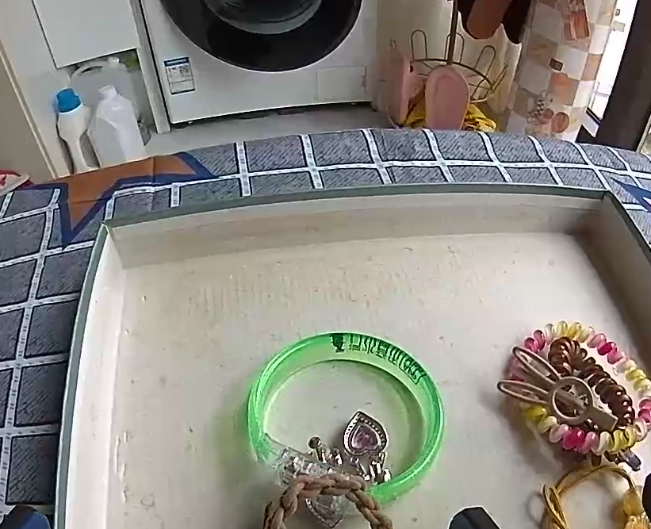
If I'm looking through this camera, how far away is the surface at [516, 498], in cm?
17.2 centimetres
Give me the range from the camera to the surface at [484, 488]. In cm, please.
17.5 centimetres
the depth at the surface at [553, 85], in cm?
88.0 centimetres
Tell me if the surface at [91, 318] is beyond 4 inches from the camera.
yes
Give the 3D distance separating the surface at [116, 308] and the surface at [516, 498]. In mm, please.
205 millimetres
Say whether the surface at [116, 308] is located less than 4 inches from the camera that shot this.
no
